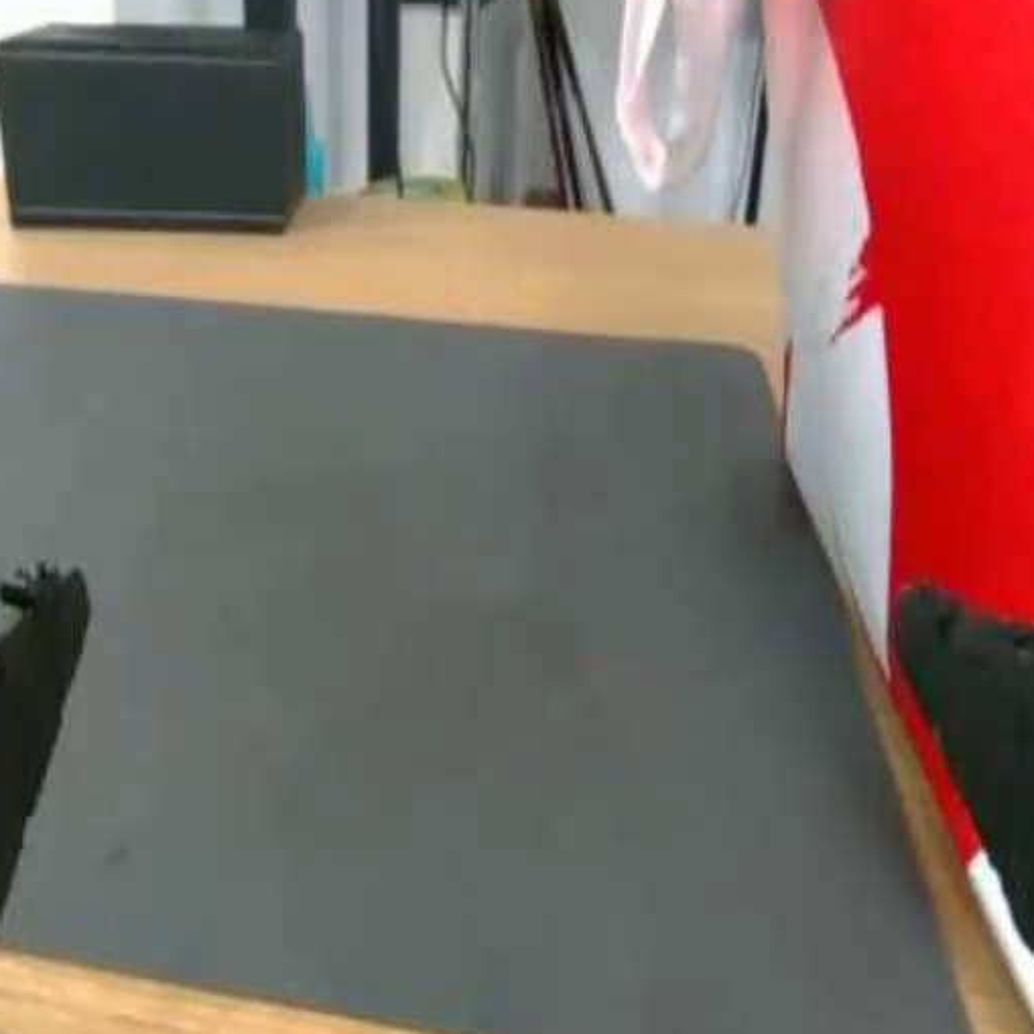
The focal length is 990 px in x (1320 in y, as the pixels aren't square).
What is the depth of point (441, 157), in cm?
198.0
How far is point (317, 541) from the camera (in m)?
0.387
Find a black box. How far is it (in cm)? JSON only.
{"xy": [131, 124], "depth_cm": 68.9}
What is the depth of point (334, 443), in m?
0.451
